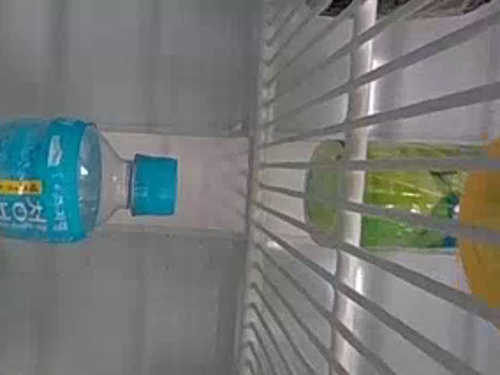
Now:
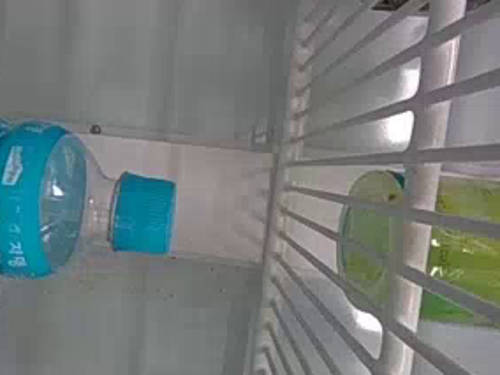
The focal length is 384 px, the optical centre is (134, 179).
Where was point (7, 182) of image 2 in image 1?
[52, 163]
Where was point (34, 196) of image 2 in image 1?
[72, 173]
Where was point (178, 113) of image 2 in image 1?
[165, 108]
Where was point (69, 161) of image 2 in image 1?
[95, 145]
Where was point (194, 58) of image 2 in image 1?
[176, 59]
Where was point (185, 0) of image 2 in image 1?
[165, 9]
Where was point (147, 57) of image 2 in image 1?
[134, 60]
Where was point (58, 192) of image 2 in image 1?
[85, 172]
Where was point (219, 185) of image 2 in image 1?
[204, 168]
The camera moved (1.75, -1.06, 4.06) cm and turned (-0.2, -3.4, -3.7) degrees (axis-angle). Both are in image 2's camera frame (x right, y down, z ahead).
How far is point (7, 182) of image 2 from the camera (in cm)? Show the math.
In image 1: (52, 163)
Lens distortion: small
With the camera's turn undone = (52, 163) rotated by (0.2, 3.4, 3.7) degrees = (77, 157)
Disparity in x = 77 - 7 = 70 px
Pixels from centre = 77 - 134 = -57 px
Depth = (focal length * move right - pixels from centre * move ahead) / disparity = (384 * 1.75 - (-57) * 4.06) / 70 = (672 - (-231.42)) / 70 = 903.42 / 70 = 12.9 cm
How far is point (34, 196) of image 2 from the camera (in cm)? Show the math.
In image 1: (72, 173)
Lens distortion: small
With the camera's turn undone = (72, 173) rotated by (0.2, 3.4, 3.7) degrees = (96, 168)
Disparity in x = 96 - 34 = 62 px
Pixels from centre = 96 - 134 = -38 px
Depth = (focal length * move right - pixels from centre * move ahead) / disparity = (384 * 1.75 - (-38) * 4.06) / 62 = (672 - (-154.28)) / 62 = 826.28 / 62 = 13.3 cm
